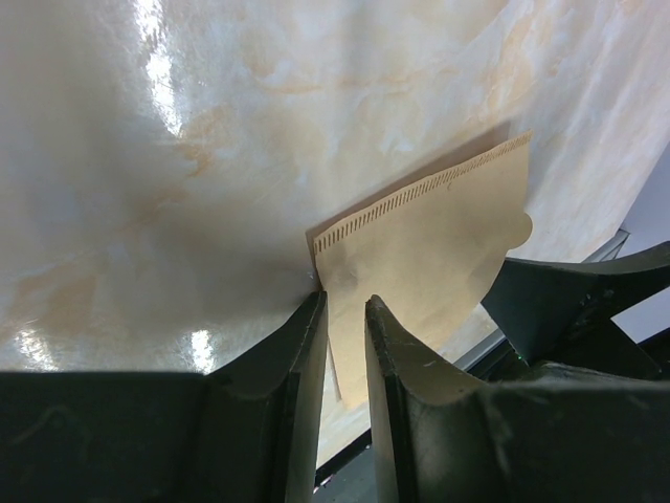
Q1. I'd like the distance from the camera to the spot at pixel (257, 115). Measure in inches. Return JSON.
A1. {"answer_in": 3.8}

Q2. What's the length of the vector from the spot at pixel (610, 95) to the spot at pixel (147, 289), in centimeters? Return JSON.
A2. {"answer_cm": 27.7}

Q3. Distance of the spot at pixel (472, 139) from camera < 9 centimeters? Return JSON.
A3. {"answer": false}

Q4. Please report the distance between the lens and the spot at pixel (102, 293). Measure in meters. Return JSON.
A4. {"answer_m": 0.093}

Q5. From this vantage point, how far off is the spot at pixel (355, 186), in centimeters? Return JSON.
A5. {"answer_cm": 13.2}

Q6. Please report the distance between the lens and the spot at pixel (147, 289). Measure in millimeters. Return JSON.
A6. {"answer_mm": 100}

